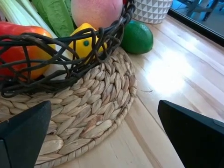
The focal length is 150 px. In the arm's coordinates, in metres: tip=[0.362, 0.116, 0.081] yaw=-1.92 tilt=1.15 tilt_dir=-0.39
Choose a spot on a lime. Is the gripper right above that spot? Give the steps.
Lime: pixel (137, 37)
Going straight down, the gripper lands at: (97, 157)
Error right in the picture ~ 0.078 m
Error up in the picture ~ 0.215 m
Picture right, in the arm's axes = (cos(yaw), sin(yaw)) = (cos(-1.92), sin(-1.92)) = (-0.342, -0.940)
Picture up, in the arm's axes = (-sin(yaw), cos(yaw)) = (0.940, -0.342)
Move = error right * picture right + error up * picture up = 0.078 * (-0.342, -0.940) + 0.215 * (0.940, -0.342) = (0.175, -0.147) m
New position = tip + move = (0.362, 0.116) + (0.175, -0.147) = (0.537, -0.031) m
Distance to move = sqrt(0.175**2 + (-0.147)**2) = 0.229 m
Lined up (within 0.02 m)? 0.229 >= 0.02, so no
